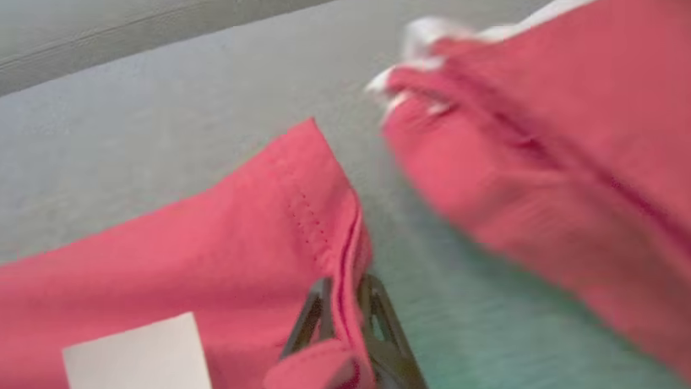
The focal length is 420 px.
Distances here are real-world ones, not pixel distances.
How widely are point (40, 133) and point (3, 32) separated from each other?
26.2cm

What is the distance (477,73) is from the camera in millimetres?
124

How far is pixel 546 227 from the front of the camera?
10.4cm

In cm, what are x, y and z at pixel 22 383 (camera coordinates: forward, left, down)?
(10.8, 9.2, 5.3)

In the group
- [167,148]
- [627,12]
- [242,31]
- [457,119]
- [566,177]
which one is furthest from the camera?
[242,31]

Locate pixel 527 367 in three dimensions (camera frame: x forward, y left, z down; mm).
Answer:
(109, -50, 47)

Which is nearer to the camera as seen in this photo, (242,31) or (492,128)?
(492,128)

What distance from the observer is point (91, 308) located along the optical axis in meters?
0.115

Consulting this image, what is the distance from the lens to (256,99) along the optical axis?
20.6 cm

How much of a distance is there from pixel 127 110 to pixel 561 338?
216 millimetres

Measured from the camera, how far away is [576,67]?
128mm

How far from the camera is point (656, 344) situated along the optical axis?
0.102 metres

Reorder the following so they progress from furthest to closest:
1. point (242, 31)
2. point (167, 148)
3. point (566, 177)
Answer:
point (242, 31) > point (167, 148) > point (566, 177)

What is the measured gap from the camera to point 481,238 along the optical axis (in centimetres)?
11.1

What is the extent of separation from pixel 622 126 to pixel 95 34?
0.425 m

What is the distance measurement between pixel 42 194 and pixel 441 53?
168 millimetres

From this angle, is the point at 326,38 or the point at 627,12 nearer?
the point at 627,12

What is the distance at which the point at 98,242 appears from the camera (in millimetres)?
138

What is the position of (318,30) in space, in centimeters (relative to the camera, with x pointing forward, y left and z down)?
(25.6, 1.6, -9.4)

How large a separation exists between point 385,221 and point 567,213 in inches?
2.34

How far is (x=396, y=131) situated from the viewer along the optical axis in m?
0.134

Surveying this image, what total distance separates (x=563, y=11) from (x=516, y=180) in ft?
0.279

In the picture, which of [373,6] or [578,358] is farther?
[373,6]
